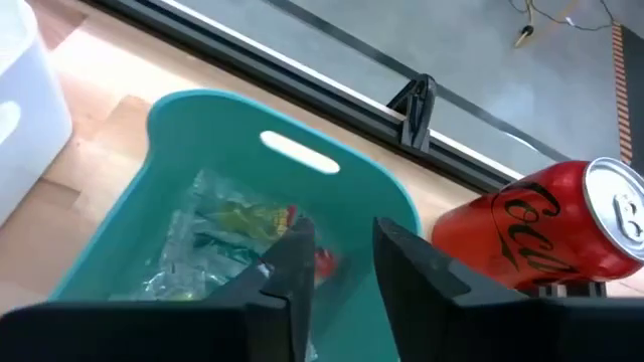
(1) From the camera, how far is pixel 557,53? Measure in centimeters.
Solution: 216.0cm.
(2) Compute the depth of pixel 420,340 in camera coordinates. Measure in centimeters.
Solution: 7.2cm.
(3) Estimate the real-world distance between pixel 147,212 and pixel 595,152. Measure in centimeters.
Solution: 241.7cm.
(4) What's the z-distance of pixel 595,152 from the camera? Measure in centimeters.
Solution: 188.8cm.
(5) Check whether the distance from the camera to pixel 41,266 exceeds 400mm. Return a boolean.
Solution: False
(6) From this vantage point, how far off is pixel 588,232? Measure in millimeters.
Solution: 161mm.
